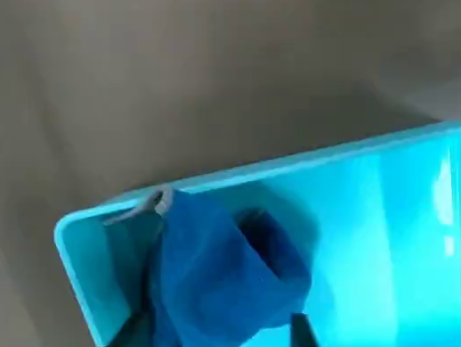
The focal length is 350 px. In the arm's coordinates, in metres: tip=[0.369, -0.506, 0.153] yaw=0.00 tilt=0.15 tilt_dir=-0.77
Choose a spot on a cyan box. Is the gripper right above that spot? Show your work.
Cyan box: pixel (451, 291)
Where the gripper would land: (217, 286)
Error right in the image ≈ 0.231 m
Error up in the image ≈ -0.068 m
Image right, in the arm's axes = (cos(yaw), sin(yaw)) = (cos(0.00), sin(0.00)) = (1.000, 0.000)
Image up, in the arm's axes = (-sin(yaw), cos(yaw)) = (0.000, 1.000)
Move = error right * image right + error up * image up = 0.231 * (1.000, 0.000) + (-0.068) * (0.000, 1.000) = (0.231, -0.068) m
Target = tip + move = (0.369, -0.506) + (0.231, -0.068) = (0.600, -0.574) m
Length of the move = sqrt(0.231^2 + (-0.068)^2) = 0.241 m
Lined up (within 0.02 m)? 0.241 >= 0.02, so no
